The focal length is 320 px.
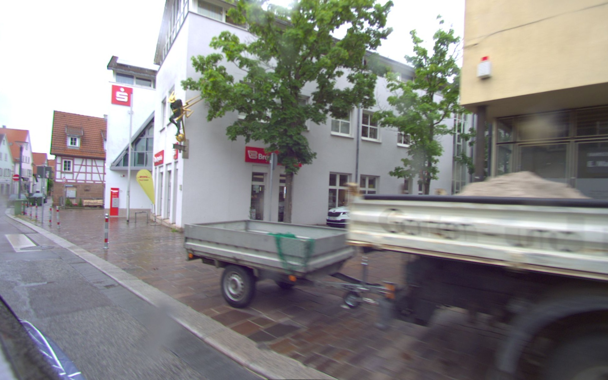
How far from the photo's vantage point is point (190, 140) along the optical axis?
12313 millimetres

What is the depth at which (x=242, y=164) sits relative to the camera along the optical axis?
13475 mm

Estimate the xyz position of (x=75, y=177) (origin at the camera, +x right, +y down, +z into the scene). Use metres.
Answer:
(-24.61, -1.24, 34.69)

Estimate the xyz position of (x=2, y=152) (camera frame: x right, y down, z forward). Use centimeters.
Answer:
(-5532, -658, 5885)

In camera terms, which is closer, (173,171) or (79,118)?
(173,171)

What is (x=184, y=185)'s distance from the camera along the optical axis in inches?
481

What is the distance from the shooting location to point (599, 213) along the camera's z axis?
1.58 m

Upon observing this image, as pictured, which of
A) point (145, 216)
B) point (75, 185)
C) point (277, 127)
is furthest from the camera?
point (75, 185)

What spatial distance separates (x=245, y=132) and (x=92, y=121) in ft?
116

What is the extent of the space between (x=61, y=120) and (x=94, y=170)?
7.08 metres

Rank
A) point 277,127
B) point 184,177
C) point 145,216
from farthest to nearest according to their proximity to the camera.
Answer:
1. point 145,216
2. point 184,177
3. point 277,127

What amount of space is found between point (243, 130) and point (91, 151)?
3167 cm

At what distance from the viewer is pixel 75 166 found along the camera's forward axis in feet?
114

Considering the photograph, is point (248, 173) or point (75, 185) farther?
point (75, 185)

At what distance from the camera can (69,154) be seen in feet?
111

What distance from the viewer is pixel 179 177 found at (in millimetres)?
12737

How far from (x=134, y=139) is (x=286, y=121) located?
1371 centimetres

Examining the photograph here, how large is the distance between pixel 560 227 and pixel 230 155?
12.4 metres

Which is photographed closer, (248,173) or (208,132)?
(208,132)

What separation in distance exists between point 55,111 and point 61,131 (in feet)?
11.1

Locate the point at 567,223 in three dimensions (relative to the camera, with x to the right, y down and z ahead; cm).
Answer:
(139, 18, 163)

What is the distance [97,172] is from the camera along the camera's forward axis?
36.0 meters

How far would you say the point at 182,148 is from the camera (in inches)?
482
